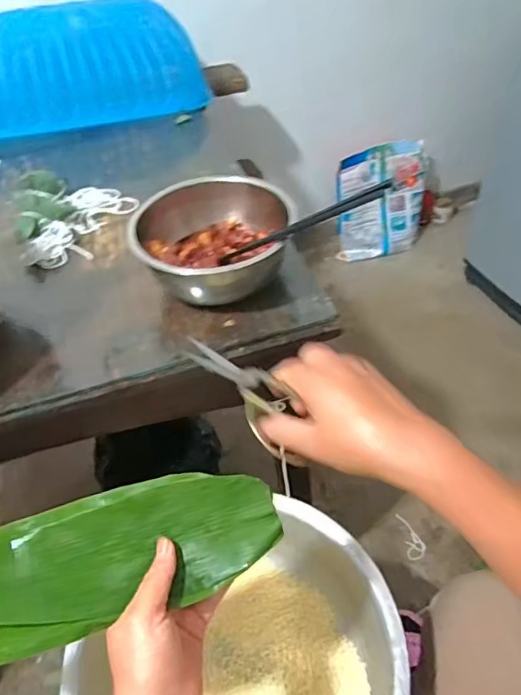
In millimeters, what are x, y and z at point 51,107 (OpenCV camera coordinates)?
(-378, -433, 938)

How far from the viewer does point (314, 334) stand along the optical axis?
0.578 meters

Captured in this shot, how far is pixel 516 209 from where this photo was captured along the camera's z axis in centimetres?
196.1

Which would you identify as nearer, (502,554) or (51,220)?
(502,554)

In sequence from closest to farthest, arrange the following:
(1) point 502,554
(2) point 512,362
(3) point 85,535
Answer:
(1) point 502,554
(3) point 85,535
(2) point 512,362

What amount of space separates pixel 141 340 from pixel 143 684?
1.130ft

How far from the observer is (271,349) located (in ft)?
1.868

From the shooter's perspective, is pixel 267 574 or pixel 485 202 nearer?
pixel 267 574

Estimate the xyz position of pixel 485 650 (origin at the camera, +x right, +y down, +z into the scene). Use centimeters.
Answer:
(24.9, 33.5, 56.2)

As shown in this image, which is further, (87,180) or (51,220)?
(87,180)

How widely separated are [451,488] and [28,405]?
0.410 meters

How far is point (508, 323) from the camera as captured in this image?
1677 millimetres

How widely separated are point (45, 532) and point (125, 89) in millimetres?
835

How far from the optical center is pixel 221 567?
0.400 m

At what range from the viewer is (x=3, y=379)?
0.575m

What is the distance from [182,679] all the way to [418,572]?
92.0 cm

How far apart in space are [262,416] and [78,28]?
0.842 meters

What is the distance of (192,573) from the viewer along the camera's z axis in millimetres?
395

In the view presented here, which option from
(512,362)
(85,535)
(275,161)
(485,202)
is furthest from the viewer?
(485,202)

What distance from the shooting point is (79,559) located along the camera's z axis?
386 millimetres

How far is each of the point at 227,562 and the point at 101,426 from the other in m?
0.460

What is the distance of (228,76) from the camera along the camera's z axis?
4.195 ft

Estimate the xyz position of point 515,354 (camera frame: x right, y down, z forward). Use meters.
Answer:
(0.796, 0.023, 1.623)
